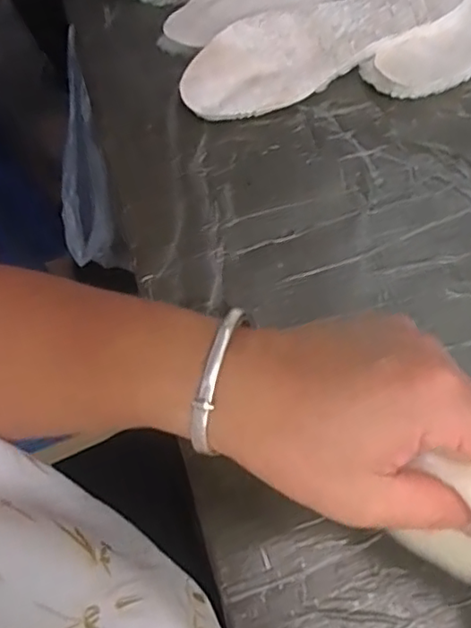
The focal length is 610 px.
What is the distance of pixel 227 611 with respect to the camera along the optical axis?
0.39 m

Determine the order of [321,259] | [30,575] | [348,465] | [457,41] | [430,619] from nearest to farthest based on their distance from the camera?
[348,465] → [30,575] → [430,619] → [321,259] → [457,41]

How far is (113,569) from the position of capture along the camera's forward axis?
293 mm

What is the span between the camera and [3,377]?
0.29m

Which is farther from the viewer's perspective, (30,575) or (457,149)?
(457,149)

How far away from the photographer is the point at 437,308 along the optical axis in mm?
455

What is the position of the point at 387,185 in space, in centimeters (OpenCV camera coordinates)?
(12.9, -10.9, 50.4)

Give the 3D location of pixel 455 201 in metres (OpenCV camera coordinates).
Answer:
(0.183, -0.094, 0.492)

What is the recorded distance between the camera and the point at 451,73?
0.52 m

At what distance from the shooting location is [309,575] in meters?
0.39

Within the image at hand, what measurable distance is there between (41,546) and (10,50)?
0.86 metres

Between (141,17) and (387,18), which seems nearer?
(387,18)

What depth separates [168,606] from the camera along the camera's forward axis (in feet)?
1.00

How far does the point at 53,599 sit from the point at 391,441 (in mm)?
157

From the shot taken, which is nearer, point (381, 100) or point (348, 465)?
point (348, 465)

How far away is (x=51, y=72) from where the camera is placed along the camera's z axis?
3.147 feet

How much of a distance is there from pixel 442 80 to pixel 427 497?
421mm

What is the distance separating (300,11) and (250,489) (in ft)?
1.44

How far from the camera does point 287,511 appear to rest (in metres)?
0.40

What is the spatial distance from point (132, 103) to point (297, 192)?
0.611ft

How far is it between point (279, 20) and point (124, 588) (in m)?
0.49

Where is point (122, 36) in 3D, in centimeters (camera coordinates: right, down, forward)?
(-11.5, -28.3, 60.9)

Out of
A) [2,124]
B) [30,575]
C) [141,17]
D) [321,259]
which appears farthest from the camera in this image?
[2,124]
